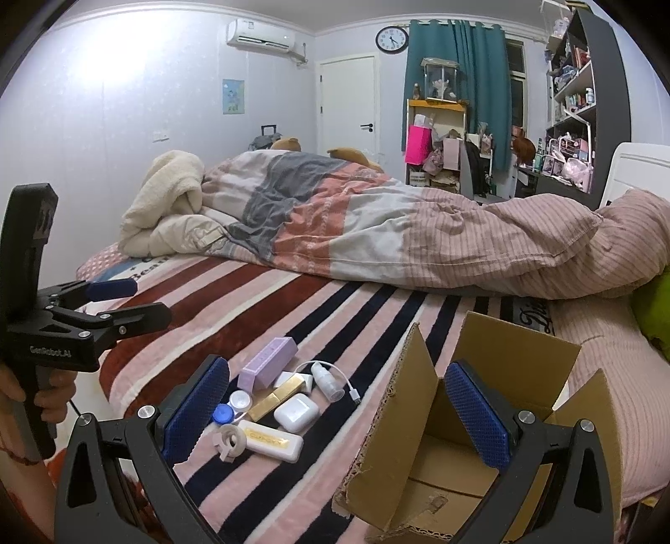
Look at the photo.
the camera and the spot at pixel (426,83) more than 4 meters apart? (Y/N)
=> N
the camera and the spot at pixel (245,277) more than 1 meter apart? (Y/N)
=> N
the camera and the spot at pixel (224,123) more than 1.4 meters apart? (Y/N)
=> Y
